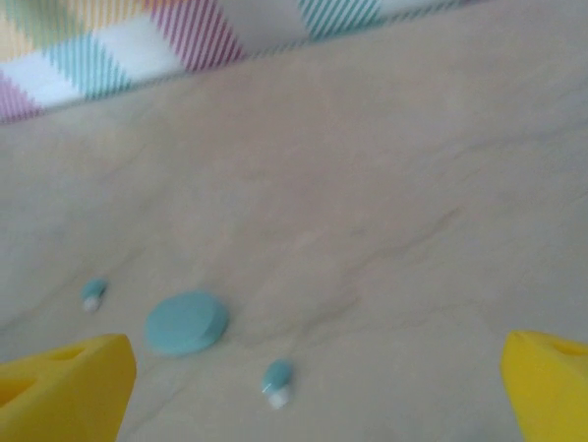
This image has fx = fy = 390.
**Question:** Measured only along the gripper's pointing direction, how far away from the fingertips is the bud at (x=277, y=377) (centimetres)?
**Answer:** The approach-axis offset between the TCP and the bud at (x=277, y=377) is 10.8 cm.

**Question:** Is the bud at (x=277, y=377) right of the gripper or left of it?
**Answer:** For alignment with the bud at (x=277, y=377), the direction of travel is left.

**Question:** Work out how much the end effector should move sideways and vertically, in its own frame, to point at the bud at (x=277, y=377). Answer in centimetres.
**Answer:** The in-plane displacement from the gripper axis to the bud at (x=277, y=377) amounts to 2.3 cm to the left and 13.7 cm down.

